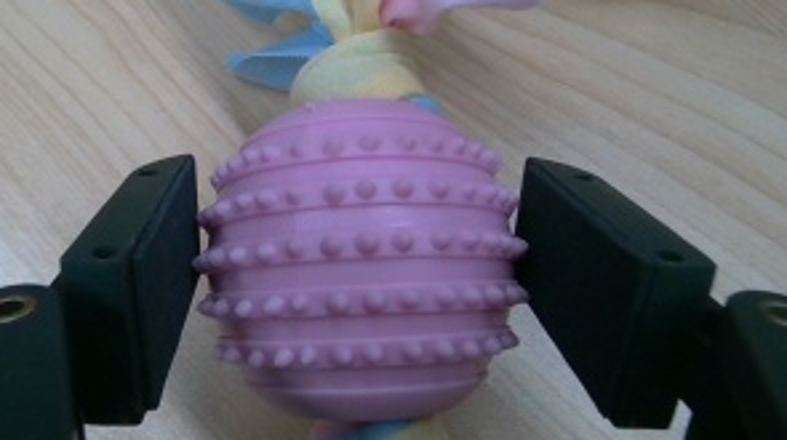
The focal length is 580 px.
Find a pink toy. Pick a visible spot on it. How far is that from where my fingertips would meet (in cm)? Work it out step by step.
Where the fingertips would meet: at (357, 212), depth ≈ 11.2 cm
Pink toy: at (356, 260), depth ≈ 7.3 cm
Forward = object depth − fingertip depth = 7.3 − 11.2 = -3.9 cm
Right of the fingertips ≈ -0.3 cm
Down from the fingertips ≈ 0.4 cm
Distance = √(forward² + right² + down²) = √((-3.9)² + (-0.3)² + 0.4²) = 3.9 cm
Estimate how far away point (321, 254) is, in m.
0.073
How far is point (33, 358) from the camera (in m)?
0.058
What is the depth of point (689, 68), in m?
0.151
